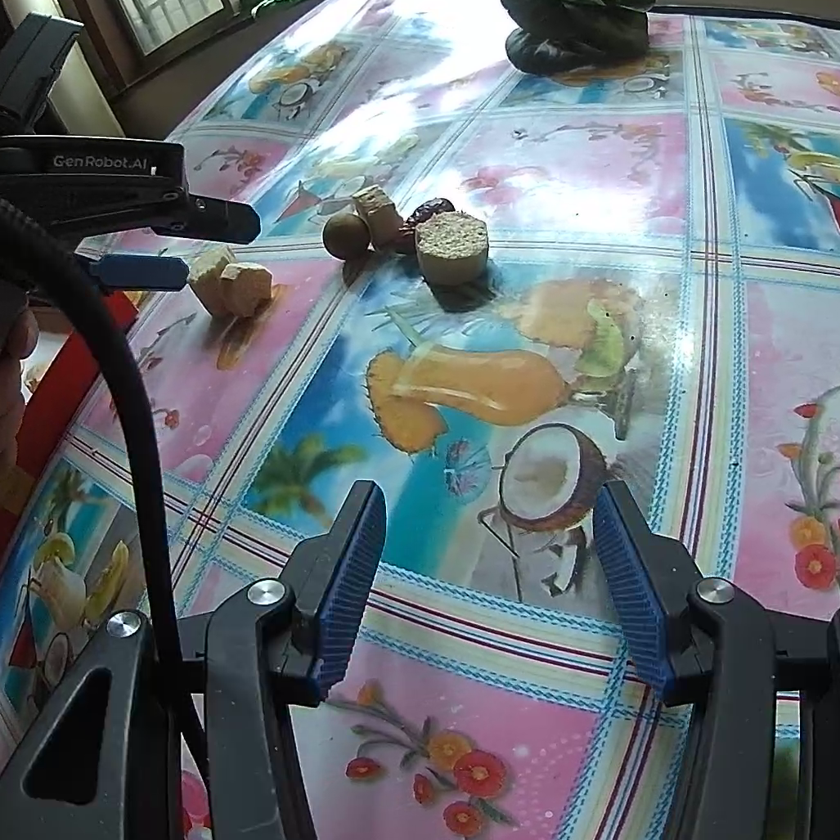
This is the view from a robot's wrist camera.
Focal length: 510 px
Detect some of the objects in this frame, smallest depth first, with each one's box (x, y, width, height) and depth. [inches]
- beige round food piece: [416, 212, 73, 74], 7.6 in
- beige food chunk: [220, 263, 53, 54], 8.3 in
- brown round nut: [396, 198, 60, 56], 8.4 in
- brown round nut: [322, 211, 49, 50], 8.5 in
- beige food chunk: [353, 186, 51, 65], 8.7 in

